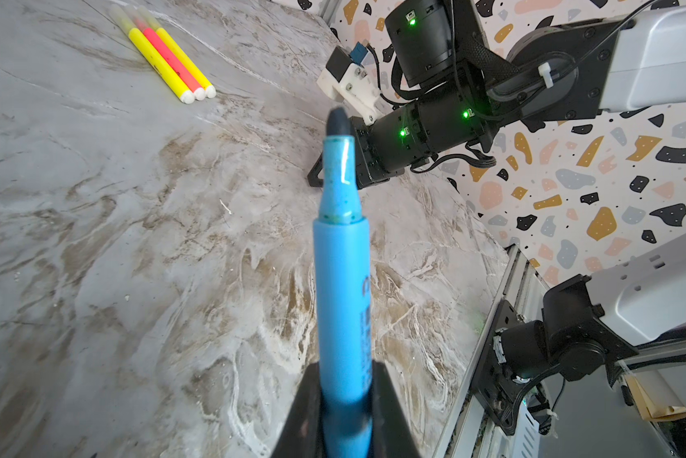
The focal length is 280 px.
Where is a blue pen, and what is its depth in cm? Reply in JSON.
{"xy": [342, 440], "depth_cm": 6.3}
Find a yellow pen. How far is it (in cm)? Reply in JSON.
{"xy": [118, 15], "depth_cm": 32.0}
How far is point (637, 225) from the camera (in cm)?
52.3
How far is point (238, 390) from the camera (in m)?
0.212
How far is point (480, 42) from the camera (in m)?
0.220
